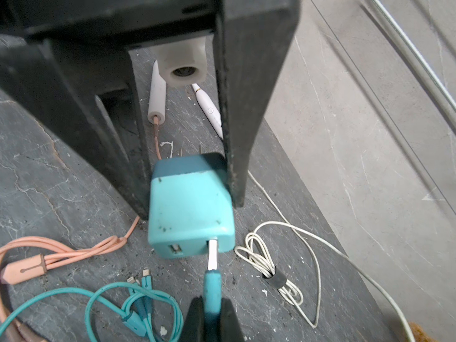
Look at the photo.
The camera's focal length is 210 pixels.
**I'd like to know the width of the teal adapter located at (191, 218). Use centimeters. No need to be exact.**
4 centimetres.

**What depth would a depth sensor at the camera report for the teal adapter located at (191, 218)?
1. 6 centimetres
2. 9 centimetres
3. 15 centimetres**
2

